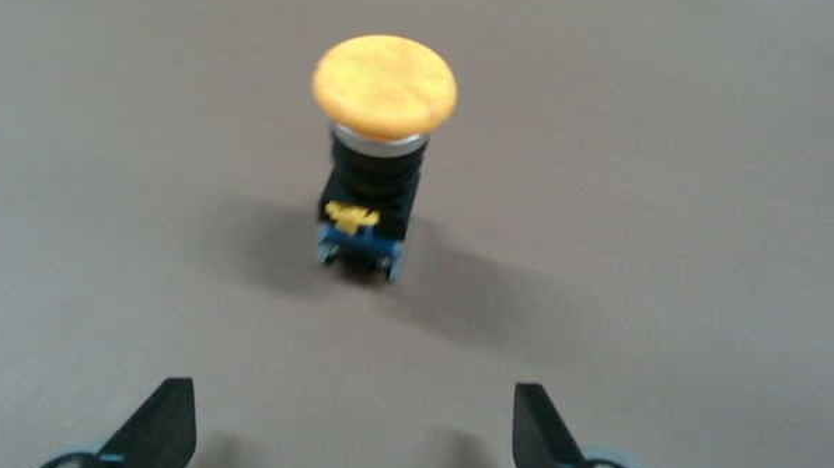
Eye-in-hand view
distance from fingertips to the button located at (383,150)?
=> 81 millimetres
